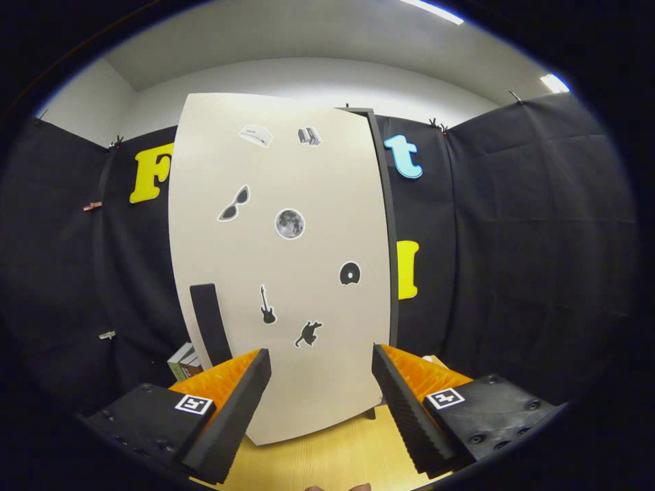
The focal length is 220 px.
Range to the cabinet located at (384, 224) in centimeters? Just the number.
43.0

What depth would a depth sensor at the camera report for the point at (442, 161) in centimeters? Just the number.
122.0

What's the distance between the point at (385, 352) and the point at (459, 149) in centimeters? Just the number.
151.7

